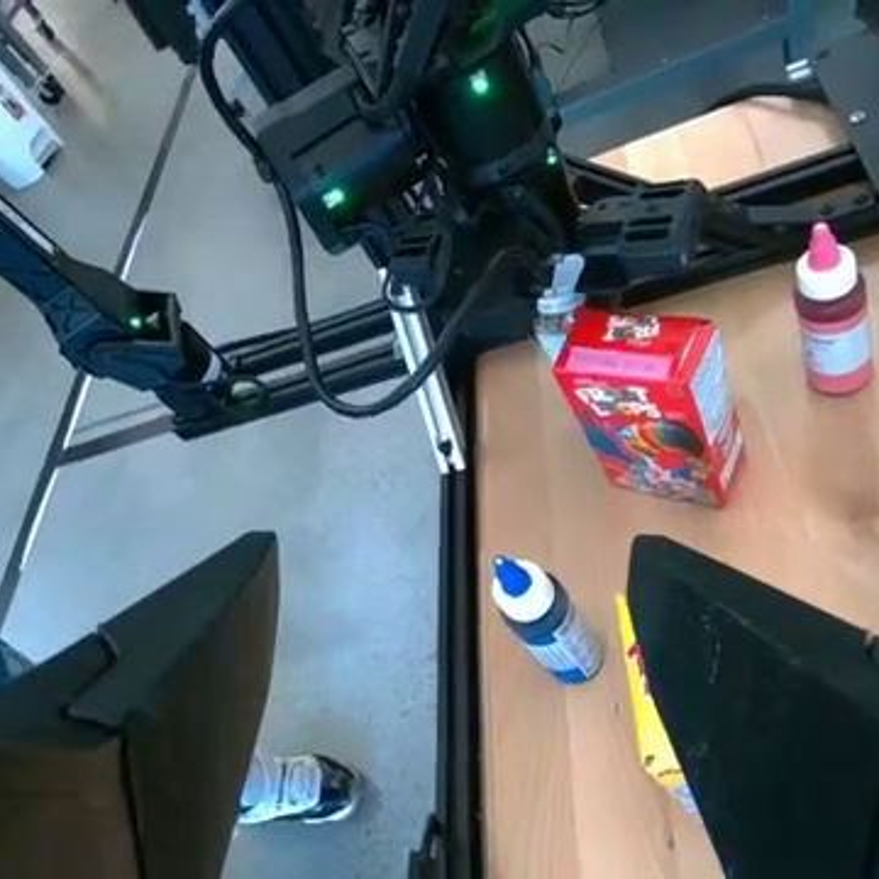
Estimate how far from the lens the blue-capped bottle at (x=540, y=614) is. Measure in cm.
approximately 38.4 cm
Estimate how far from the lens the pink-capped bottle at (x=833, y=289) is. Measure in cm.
approximately 40.6 cm
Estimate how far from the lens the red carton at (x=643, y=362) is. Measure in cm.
approximately 39.2 cm
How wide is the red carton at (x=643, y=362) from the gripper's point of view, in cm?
approximately 8.8 cm
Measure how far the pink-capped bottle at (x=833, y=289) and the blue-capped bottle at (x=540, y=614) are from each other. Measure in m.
approximately 0.225 m
